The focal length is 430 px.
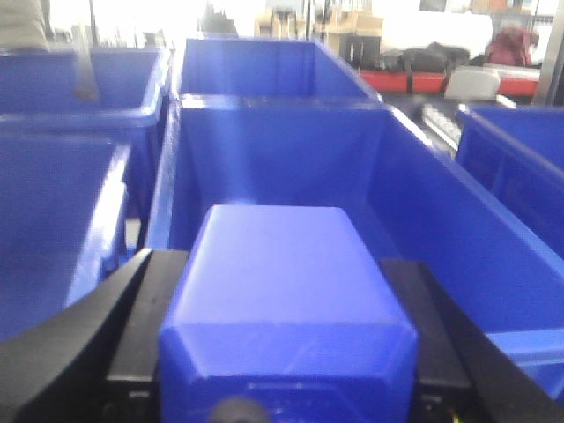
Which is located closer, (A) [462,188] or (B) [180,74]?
(A) [462,188]

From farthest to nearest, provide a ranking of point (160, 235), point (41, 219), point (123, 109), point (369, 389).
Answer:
point (123, 109) → point (41, 219) → point (160, 235) → point (369, 389)

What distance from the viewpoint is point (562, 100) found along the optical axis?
3.539 feet

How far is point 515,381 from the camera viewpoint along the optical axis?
0.233 ft

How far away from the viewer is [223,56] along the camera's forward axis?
3.480ft

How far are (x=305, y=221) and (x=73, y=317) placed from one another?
57mm

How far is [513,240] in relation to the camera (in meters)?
0.406

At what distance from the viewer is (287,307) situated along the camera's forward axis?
0.249 ft

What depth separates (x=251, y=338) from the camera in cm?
6.8

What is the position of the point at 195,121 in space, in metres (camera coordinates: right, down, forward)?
(-0.116, -0.104, 0.649)

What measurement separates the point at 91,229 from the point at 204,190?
0.340 metres

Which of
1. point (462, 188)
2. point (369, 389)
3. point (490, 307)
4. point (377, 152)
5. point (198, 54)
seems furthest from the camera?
point (198, 54)

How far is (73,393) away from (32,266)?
1.836 ft

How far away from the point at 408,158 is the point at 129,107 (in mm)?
541

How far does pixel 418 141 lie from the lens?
0.581m

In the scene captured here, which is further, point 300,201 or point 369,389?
point 300,201

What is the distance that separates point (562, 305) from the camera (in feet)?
1.154

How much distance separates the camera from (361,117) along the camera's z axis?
26.92 inches

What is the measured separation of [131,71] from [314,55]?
0.471 meters

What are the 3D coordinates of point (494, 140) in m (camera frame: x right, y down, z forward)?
(0.311, -0.071, 0.613)

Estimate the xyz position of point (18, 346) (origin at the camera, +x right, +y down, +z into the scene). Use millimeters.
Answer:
(-40, 25, 70)

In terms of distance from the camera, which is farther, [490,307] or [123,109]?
[123,109]
